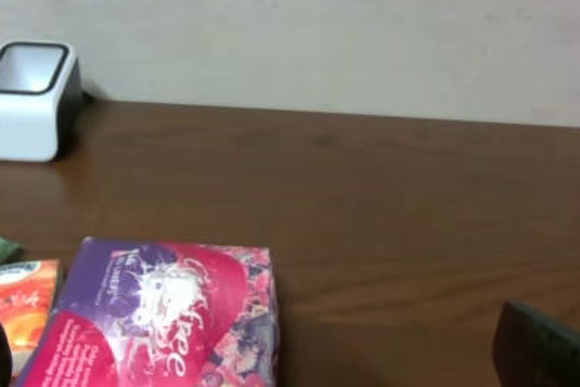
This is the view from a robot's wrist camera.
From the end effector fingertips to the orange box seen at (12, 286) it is 240 millimetres.
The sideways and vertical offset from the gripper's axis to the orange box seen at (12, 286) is 139 millimetres left and 108 millimetres down.
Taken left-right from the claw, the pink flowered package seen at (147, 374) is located 42 millimetres left.
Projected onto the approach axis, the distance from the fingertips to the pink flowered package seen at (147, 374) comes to 85 millimetres.
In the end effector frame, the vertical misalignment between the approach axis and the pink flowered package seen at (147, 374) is 96 millimetres down.
